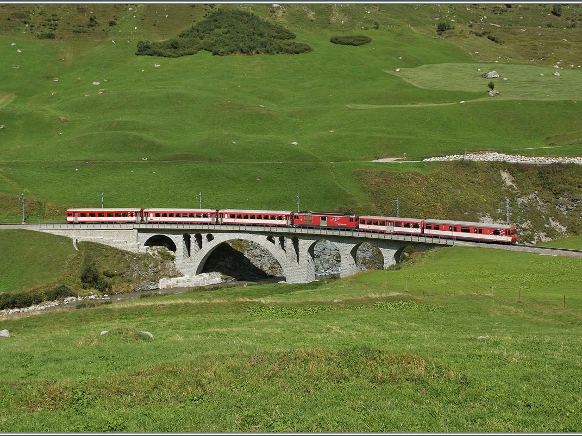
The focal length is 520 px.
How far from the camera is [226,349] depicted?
28.8m

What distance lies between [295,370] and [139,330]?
55.1ft

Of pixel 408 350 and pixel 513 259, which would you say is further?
pixel 513 259

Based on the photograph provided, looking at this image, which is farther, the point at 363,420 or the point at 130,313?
the point at 130,313

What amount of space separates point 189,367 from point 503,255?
51.0 metres

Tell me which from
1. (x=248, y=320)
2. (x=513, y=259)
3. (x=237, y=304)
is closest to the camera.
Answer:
(x=248, y=320)

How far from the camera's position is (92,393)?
22.0 m

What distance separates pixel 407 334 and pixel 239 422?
16.9m

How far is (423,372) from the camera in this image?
23078 mm

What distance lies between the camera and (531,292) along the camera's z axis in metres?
49.1

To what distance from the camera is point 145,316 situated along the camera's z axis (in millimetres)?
48888

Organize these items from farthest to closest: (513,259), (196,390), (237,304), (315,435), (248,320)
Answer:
(513,259)
(237,304)
(248,320)
(196,390)
(315,435)

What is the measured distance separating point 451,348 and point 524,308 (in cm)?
1774

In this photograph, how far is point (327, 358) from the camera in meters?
25.6

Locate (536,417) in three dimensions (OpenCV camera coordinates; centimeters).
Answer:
(892, 724, 1890)

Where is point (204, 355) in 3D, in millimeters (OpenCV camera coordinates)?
(-4506, 7133, 27129)

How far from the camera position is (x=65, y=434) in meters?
18.3

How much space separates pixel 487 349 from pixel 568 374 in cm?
497

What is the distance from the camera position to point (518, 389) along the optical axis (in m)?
21.4

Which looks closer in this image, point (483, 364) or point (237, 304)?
point (483, 364)

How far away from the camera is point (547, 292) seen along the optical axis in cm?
4813

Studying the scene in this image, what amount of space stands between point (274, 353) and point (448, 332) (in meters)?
13.6

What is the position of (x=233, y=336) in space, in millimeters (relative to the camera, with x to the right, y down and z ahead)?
(-3670, 7664, 33653)
